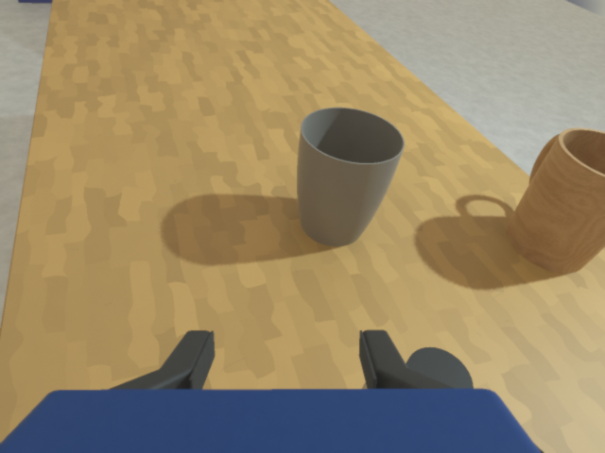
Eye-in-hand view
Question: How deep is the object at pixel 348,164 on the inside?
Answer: 10.9 centimetres

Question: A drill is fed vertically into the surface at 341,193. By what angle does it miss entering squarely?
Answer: 86°

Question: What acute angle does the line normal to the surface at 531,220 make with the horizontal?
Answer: 3°

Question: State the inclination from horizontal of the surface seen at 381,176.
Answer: 88°

